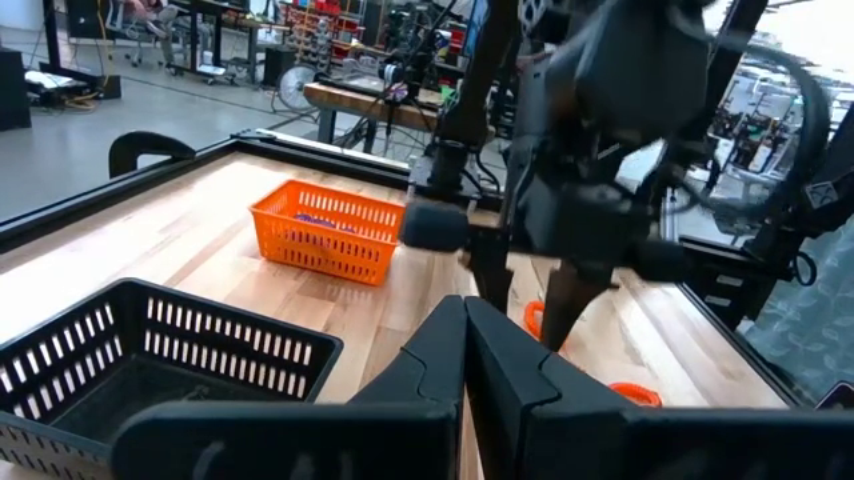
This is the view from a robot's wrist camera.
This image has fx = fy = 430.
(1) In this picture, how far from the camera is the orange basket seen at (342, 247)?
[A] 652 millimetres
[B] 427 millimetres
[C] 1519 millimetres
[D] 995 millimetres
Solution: B
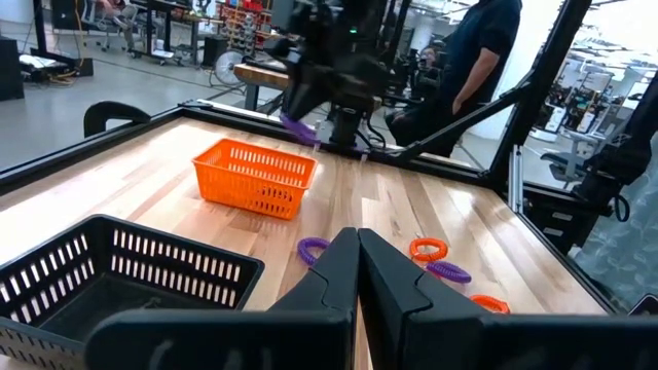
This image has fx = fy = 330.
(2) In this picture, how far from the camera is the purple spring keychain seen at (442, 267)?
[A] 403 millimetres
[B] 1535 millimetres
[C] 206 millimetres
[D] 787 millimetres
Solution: A
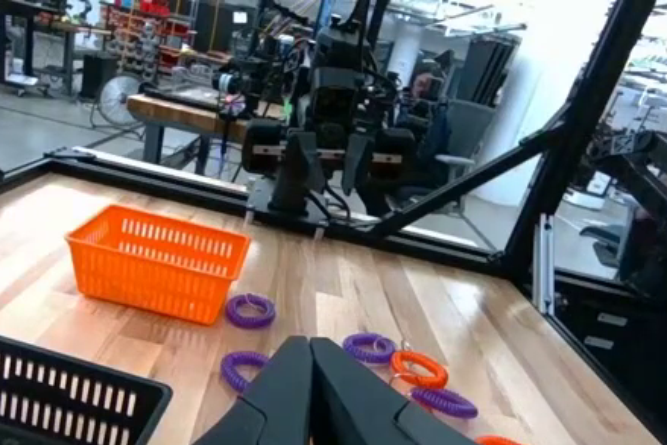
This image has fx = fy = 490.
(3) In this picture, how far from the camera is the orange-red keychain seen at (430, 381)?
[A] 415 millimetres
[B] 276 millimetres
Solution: A
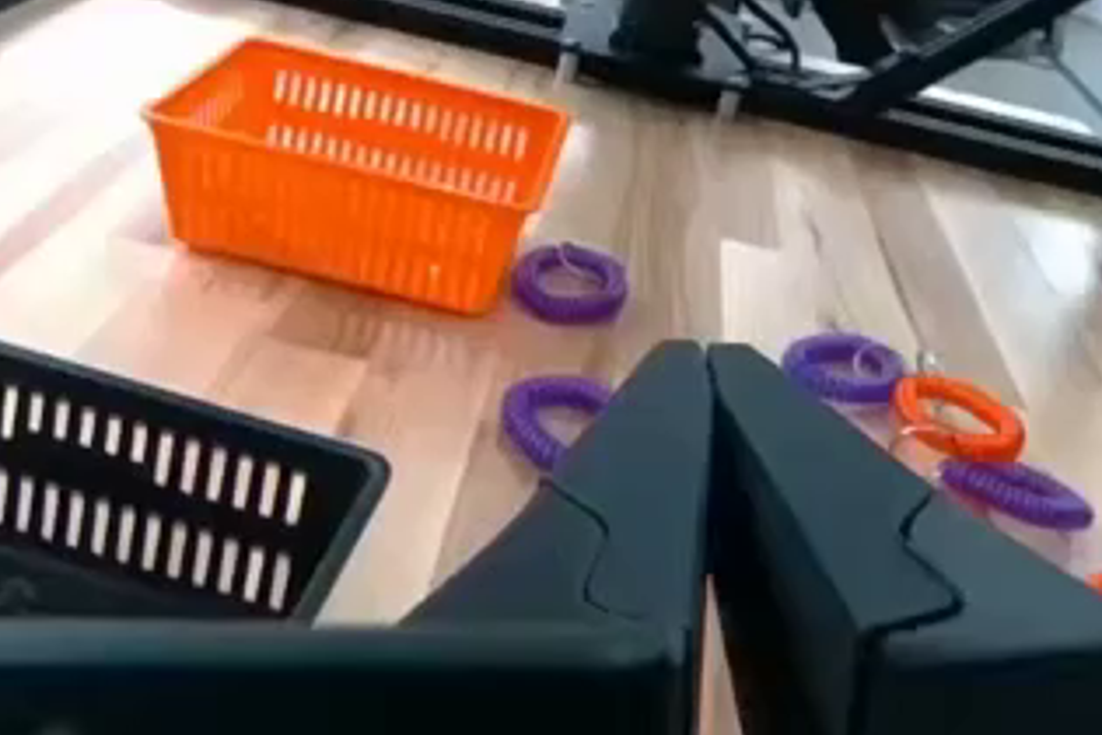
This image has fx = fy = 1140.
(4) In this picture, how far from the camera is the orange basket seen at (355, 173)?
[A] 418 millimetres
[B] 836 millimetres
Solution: A
